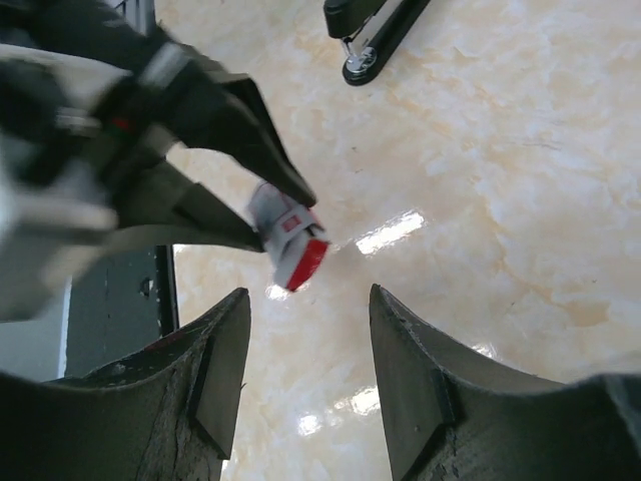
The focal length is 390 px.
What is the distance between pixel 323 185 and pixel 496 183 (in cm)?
13.2

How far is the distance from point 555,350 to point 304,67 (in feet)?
1.085

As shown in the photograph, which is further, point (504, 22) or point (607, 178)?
point (504, 22)

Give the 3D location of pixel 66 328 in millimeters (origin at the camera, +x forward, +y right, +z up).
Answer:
(393, -257, -85)

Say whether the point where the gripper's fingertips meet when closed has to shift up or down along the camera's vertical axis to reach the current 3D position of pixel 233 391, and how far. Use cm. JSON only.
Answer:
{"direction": "down", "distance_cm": 2.3}

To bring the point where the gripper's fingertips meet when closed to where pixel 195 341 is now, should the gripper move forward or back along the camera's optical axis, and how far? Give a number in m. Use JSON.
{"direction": "back", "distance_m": 0.058}

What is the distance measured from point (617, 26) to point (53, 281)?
1.162ft

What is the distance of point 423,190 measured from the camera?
283mm

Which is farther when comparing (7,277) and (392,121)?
(392,121)

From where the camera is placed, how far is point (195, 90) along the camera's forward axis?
0.127m

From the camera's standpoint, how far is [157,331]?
34.4 cm

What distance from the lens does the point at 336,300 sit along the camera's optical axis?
281 mm

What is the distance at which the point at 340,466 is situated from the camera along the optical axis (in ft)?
0.779

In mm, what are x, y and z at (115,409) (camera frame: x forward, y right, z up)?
(46, -24, -20)

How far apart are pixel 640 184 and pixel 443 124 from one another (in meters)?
0.130

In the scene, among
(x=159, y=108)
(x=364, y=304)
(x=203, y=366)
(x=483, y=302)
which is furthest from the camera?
(x=364, y=304)

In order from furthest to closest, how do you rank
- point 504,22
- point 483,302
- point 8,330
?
1. point 8,330
2. point 504,22
3. point 483,302

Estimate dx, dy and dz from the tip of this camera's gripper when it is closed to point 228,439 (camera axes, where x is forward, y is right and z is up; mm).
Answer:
(-39, -22, -35)

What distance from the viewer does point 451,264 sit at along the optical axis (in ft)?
0.835

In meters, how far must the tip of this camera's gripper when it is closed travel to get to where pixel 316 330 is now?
0.136

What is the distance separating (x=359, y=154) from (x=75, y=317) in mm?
323

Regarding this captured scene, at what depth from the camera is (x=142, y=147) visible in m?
0.135

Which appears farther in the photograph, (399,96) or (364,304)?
(399,96)

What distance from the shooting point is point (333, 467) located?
23.9cm

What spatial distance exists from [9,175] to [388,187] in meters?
0.251

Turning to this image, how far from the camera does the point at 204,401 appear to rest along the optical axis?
0.084m

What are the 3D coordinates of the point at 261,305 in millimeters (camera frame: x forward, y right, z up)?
(308, -46, -48)
